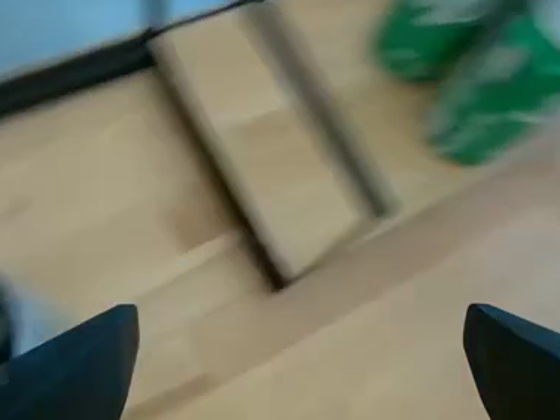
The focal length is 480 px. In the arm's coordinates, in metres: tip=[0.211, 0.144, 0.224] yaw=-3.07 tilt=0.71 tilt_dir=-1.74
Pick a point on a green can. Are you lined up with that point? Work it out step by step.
Green can: at (547, 55)
Spot straight below the gripper: (198, 380)
Gap right in the image ≈ 0.159 m
Gap up in the image ≈ 0.154 m
Image right, in the arm's axes = (cos(yaw), sin(yaw)) = (cos(-3.07), sin(-3.07)) = (-0.997, -0.072)
Image up, in the arm's axes = (-sin(yaw), cos(yaw)) = (0.072, -0.997)
Move = gap right · image right + gap up · image up = 0.159 · (-0.997, -0.072) + 0.154 · (0.072, -0.997) = (-0.147, -0.165) m
New position = tip + move = (0.211, 0.144) + (-0.147, -0.165) = (0.064, -0.021) m
Distance to move = √((-0.147)² + (-0.165)²) = 0.221 m
Lined up (within 0.02 m)? 0.221 ≥ 0.02, so no
